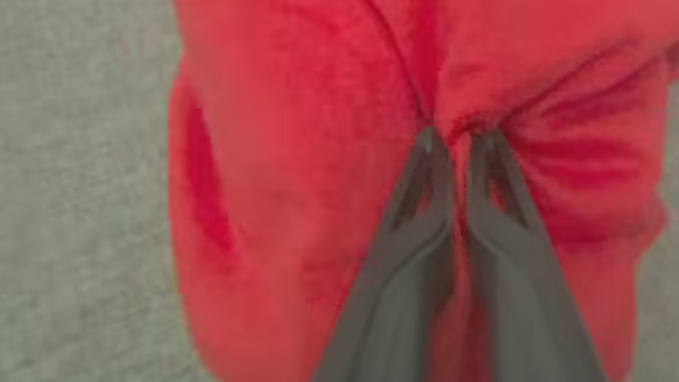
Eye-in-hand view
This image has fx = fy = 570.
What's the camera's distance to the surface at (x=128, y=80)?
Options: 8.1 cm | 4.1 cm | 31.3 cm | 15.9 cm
15.9 cm
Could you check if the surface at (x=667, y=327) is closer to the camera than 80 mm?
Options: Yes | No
No
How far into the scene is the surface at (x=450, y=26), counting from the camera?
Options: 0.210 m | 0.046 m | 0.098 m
0.098 m
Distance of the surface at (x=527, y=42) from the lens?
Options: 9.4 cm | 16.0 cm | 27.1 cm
9.4 cm
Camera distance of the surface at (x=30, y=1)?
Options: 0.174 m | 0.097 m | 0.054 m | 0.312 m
0.174 m
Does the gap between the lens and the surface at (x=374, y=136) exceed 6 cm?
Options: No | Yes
Yes
